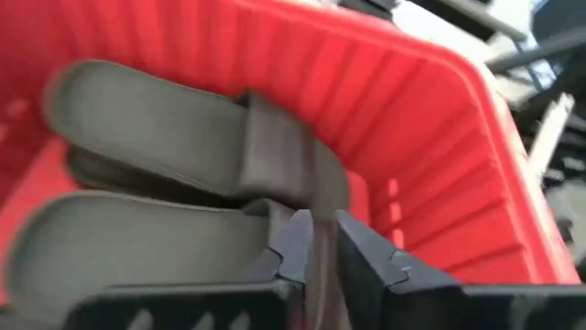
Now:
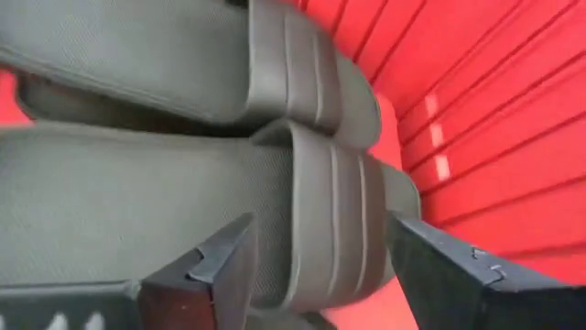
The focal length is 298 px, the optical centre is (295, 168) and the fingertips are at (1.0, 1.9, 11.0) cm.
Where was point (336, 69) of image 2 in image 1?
[313, 158]
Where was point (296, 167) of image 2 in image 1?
[270, 235]
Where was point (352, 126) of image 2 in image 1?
[327, 201]
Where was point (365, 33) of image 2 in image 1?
[341, 128]
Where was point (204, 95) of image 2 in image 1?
[210, 174]
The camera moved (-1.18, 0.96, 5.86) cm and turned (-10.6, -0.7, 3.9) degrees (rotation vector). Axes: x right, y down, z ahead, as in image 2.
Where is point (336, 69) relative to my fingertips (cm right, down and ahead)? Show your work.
Same point in image 1: (313, 158)
Lens distortion: small
Without the rotation = (313, 158) rotated by (10.6, 0.7, -3.9) degrees = (314, 100)
Shift in y = 100 − 69 = 31 px
Pixels from centre = 100 − 168 = -68 px
Depth = (focal length × move down − pixels from centre × move ahead) ÷ shift = (298 × 0.96 − (-68) × 5.86) ÷ 31 = (286.08 − (-398.48)) ÷ 31 = 684.56 ÷ 31 = 22.1 cm
Right of the camera = (x − centre x) × depth ÷ focal length = (336 − 295) × 22.1 ÷ 298 = 3.0 cm
Down from the camera = (y − centre y) × depth ÷ focal length = (69 − 168) × 22.1 ÷ 298 = -7.3 cm
From the fingertips = (right, down, depth) − fingertips = (3.0, -7.3, 22.1) − (1.0, 1.9, 11.0) = (2.0, -9.2, 11.1) cm
Between the fingers? no
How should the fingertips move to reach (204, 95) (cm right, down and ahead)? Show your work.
Same point in image 1: (210, 174)
Lens distortion: small
Without the rotation = (210, 174) rotated by (10.6, 0.7, -3.9) degrees = (212, 124)
Shift in y = 124 − 95 = 29 px
Pixels from centre = 124 − 168 = -44 px
Depth = (focal length × move down − pixels from centre × move ahead) ÷ shift = (298 × 0.96 − (-44) × 5.86) ÷ 29 = (286.08 − (-257.84)) ÷ 29 = 543.92 ÷ 29 = 18.8 cm
Right of the camera = (x − centre x) × depth ÷ focal length = (204 − 295) × 18.8 ÷ 298 = -5.7 cm
Down from the camera = (y − centre y) × depth ÷ focal length = (95 − 168) × 18.8 ÷ 298 = -4.6 cm
From the fingertips = (right, down, depth) − fingertips = (-5.7, -4.6, 18.8) − (1.0, 1.9, 11.0) = (-6.7, -6.5, 7.8) cm
Between the fingers? no
